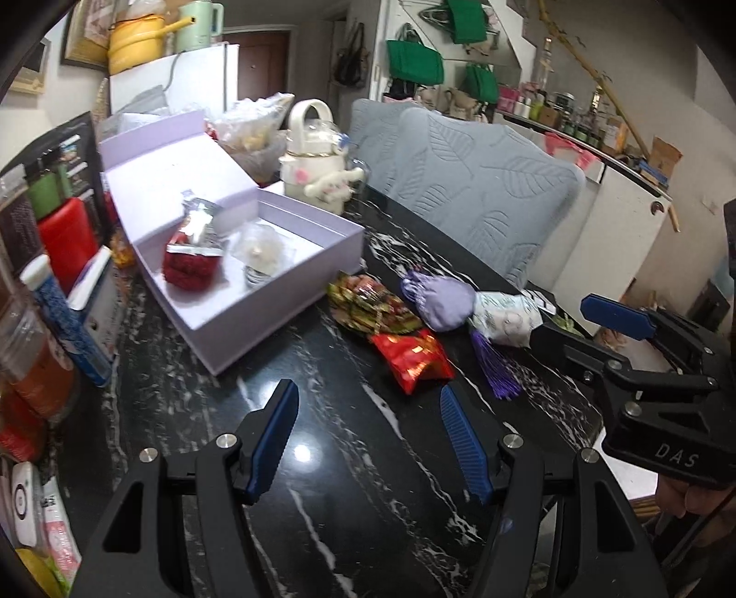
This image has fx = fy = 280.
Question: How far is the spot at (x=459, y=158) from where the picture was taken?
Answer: 19.7in

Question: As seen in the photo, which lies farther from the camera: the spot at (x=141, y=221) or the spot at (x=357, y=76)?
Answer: the spot at (x=357, y=76)

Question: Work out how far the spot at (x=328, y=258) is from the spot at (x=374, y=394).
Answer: 5.8in

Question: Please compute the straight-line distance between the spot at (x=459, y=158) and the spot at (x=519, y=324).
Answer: 16.4in

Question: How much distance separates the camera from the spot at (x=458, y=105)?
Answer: 73.8in

